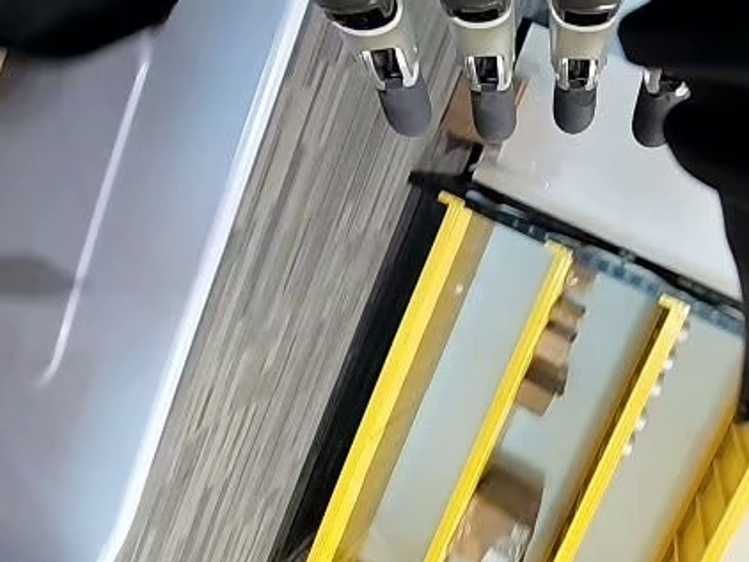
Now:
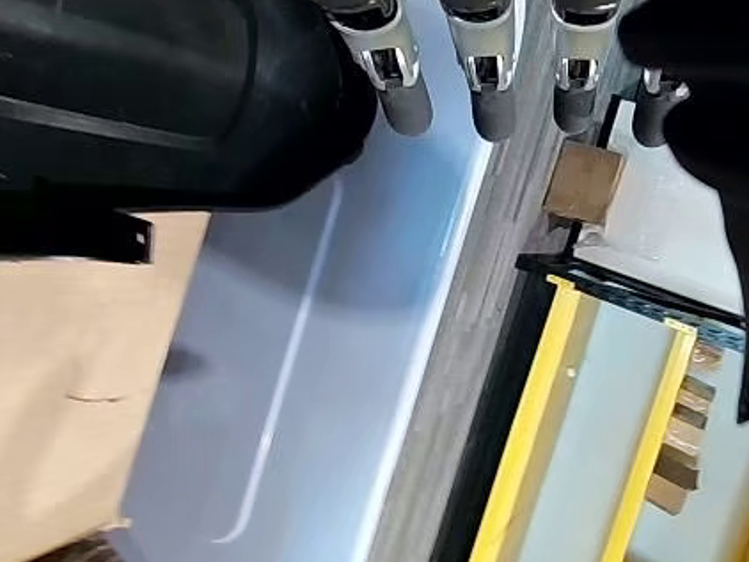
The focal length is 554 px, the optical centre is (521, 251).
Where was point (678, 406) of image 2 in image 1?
[551, 322]
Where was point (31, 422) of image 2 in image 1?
out of view
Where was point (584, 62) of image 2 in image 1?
on the gripper
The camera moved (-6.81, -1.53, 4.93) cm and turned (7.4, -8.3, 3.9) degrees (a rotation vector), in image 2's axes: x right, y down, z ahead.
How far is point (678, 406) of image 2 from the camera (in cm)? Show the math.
Match in image 1: (551, 322)
Lens distortion: small
Without the rotation = (551, 322) rotated by (-7.4, 8.3, -3.9) degrees = (642, 393)
Parallax in x = 642 - 678 = -36 px
Pixels from centre = 642 - 521 = 121 px
Depth = (focal length * move right - pixels from centre * move ahead) / parallax = (554 * (-6.81) - 121 * 4.93) / (-36) = (-3772.74 - 596.53) / (-36) = -4369.27 / (-36) = 121.4 cm
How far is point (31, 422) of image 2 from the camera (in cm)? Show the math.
Match in image 1: out of view, so can't triangulate
Depth: about 21.3 cm
